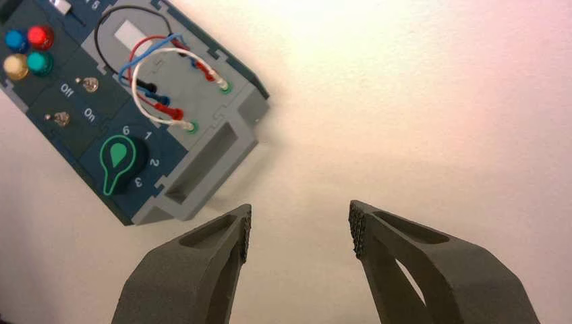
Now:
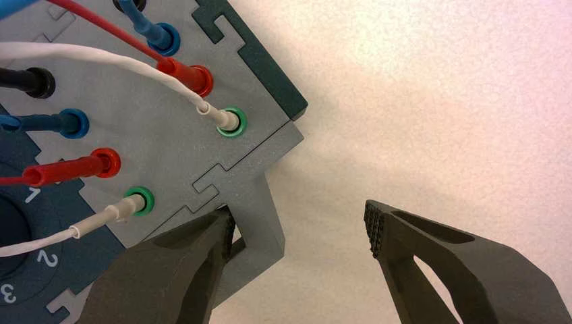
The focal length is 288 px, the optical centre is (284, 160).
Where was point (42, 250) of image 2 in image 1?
[152, 159]
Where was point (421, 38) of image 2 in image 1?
[323, 48]
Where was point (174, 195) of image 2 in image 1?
[205, 122]
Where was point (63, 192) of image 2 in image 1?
[160, 131]
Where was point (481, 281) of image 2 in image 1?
on the gripper
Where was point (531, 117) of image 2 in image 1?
[393, 74]
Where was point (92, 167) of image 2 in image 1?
[173, 111]
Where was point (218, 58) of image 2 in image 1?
[218, 65]
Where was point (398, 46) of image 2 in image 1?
[313, 55]
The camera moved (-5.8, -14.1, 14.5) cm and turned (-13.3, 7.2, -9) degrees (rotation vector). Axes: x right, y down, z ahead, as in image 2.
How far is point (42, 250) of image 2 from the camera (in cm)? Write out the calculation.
In image 1: (152, 159)
Lens distortion: small
Corrected for the turn = (152, 159) rotated by (13.3, -7.2, 9) degrees = (107, 62)
Disparity in y = 62 - 250 = -188 px
Pixels from centre = 62 - 160 = -98 px
Depth = (focal length * move down - pixels from centre * move ahead) / disparity = (288 * (-14.1) - (-98) * 14.5) / (-188) = (-4060.8 - (-1421)) / (-188) = -2639.8 / (-188) = 14.0 cm
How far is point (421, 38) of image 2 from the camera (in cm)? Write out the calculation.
In image 1: (323, 48)
Lens distortion: small
Corrected for the turn = (323, 48) rotated by (13.3, -7.2, 9) degrees = (314, -30)
Disparity in x = 314 - 421 = -107 px
Pixels from centre = 314 - 284 = 30 px
Depth = (focal length * move right - pixels from centre * move ahead) / disparity = (288 * (-5.8) - 30 * 14.5) / (-107) = (-1670.4 - 435) / (-107) = -2105.4 / (-107) = 19.7 cm
